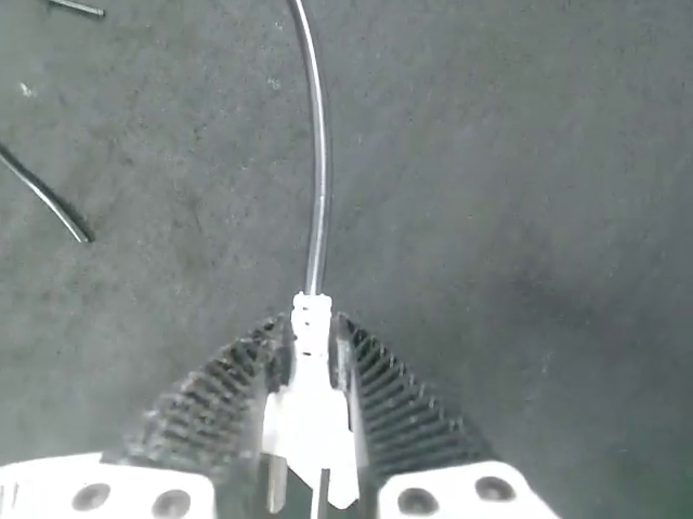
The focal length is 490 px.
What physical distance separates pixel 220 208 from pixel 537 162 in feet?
0.546

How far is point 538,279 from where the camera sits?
256mm

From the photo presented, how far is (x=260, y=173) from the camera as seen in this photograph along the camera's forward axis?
10.18 inches

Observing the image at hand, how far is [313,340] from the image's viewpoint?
121 mm

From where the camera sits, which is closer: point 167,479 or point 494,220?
point 167,479

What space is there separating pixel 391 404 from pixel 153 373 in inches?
8.06

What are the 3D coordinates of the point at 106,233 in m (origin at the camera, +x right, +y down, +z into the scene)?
(-0.124, -0.011, 0.263)

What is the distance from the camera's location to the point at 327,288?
260 mm

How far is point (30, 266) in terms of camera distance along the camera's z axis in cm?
26.5

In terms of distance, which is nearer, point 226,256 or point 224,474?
point 224,474

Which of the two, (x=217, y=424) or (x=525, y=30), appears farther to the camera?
(x=525, y=30)

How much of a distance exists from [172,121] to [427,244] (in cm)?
14.9

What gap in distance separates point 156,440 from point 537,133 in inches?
9.23

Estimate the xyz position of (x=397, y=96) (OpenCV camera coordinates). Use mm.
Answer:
(30, -81, 254)

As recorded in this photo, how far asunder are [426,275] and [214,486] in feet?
0.645

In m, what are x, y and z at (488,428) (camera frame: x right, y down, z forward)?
(0.078, 0.093, 0.261)

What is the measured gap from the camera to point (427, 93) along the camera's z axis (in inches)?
9.99

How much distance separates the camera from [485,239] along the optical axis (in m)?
0.256

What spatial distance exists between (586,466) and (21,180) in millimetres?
336

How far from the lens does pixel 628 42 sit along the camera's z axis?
249mm

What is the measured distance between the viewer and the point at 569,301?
0.839 ft
